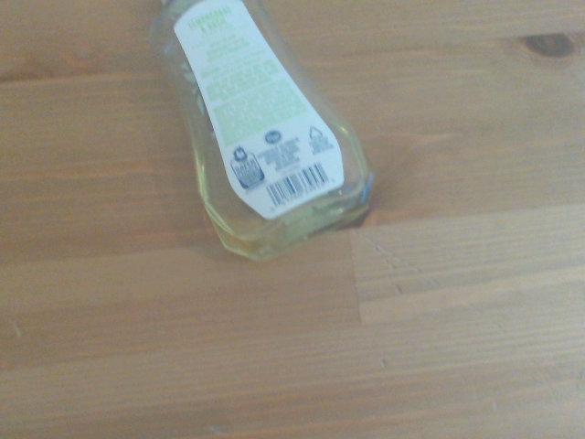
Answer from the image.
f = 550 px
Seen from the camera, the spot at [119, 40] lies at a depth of 27.7 centimeters.
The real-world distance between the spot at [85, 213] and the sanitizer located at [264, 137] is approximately 9.4 centimeters.
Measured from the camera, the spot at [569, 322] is 26.0 centimeters away.
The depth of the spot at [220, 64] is 24.2 centimeters.
